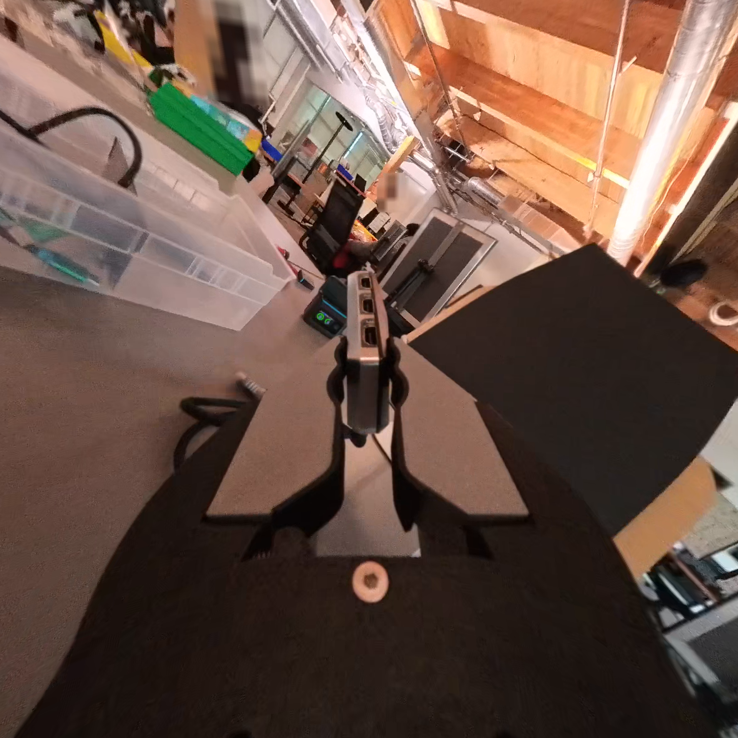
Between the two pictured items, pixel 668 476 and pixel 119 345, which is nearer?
pixel 119 345

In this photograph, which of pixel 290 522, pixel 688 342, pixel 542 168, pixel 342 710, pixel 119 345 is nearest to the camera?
pixel 342 710

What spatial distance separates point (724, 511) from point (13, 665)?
2669mm

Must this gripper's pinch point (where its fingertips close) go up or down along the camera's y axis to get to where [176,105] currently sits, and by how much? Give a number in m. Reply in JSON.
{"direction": "up", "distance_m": 0.741}

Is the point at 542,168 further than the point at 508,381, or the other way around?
the point at 542,168

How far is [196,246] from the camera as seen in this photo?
0.917 feet

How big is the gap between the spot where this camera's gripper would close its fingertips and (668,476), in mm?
377

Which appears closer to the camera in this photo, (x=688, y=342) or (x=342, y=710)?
(x=342, y=710)

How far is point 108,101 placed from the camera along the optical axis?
0.692 metres

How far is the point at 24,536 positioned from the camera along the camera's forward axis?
143mm

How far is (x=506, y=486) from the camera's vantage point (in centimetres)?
7.0

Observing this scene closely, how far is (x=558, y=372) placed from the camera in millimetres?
380

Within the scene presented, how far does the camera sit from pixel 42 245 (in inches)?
9.09

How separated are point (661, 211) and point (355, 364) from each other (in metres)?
4.829

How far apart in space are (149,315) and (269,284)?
12.1cm

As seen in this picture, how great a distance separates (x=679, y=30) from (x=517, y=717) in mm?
2820

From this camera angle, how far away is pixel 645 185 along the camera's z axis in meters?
2.531

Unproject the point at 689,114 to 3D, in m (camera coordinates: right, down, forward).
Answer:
(1.984, -1.573, 1.916)

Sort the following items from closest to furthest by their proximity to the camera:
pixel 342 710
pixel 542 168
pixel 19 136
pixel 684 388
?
pixel 342 710, pixel 19 136, pixel 684 388, pixel 542 168

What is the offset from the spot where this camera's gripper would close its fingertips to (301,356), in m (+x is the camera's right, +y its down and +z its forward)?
(-0.101, -0.005, 0.314)

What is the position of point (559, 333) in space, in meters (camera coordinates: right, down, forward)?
(0.251, -0.047, 0.409)

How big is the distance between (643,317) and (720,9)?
2178 millimetres

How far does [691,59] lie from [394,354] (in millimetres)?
2759

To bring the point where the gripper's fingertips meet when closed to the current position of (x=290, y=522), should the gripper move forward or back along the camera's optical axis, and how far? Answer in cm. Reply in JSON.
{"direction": "back", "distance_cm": 8.8}

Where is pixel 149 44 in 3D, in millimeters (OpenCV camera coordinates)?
(-1033, -1531, 1459)

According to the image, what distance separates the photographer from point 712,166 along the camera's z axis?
1737 mm

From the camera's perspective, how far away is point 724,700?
1.793ft
